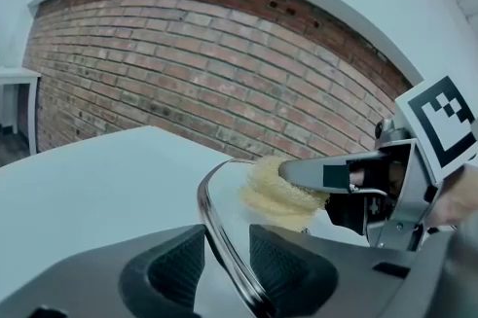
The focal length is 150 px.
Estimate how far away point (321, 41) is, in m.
0.441
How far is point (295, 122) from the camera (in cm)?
54.2
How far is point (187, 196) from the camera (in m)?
0.221
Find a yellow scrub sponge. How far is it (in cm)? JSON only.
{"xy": [278, 194], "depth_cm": 16.2}
